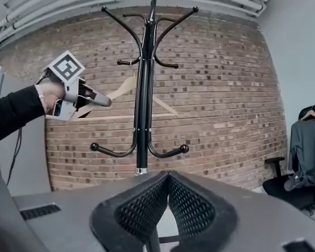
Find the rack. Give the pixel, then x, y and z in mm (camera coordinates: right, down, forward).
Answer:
(145, 95), at (-37, -95, 366)

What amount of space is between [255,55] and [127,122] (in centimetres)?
169.3

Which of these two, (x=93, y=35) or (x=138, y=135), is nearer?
(x=138, y=135)

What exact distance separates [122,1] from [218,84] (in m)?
1.450

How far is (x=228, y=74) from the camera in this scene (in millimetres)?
1056

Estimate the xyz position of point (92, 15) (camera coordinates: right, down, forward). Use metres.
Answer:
(-0.821, -1.261, 1.025)

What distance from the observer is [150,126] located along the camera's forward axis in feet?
1.209

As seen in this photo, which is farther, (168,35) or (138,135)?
(168,35)

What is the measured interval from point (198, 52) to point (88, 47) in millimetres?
1134

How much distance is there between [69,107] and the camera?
0.275m

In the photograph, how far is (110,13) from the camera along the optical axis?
0.321 meters

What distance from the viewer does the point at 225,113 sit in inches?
41.35

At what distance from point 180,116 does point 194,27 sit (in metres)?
1.043

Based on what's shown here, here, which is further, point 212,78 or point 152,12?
point 212,78

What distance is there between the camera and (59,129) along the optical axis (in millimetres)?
1007

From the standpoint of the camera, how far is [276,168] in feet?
3.171

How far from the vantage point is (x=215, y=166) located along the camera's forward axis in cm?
104.5

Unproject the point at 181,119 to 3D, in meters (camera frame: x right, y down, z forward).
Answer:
(0.205, -0.050, 1.036)
